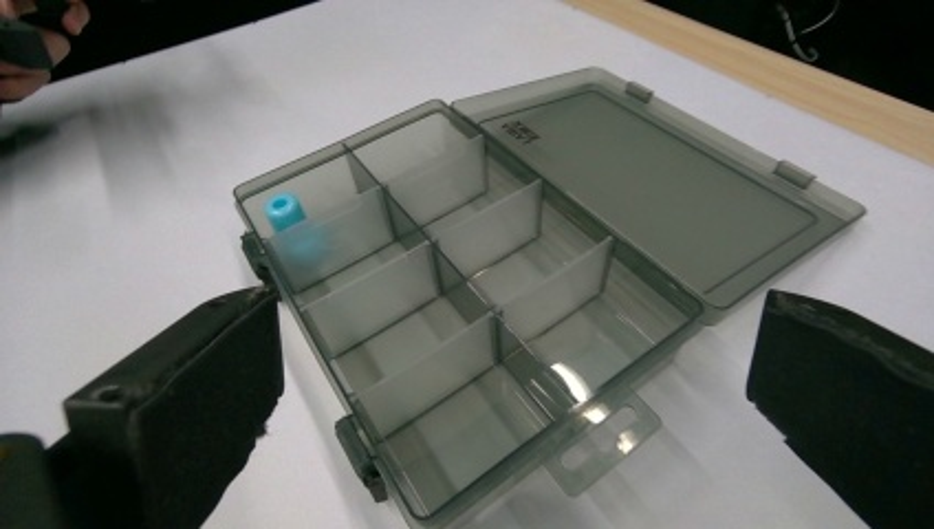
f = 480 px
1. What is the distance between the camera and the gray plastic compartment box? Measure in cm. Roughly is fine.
25 cm
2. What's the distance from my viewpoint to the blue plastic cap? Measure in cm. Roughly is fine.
24 cm
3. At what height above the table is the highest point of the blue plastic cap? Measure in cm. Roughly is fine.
4 cm
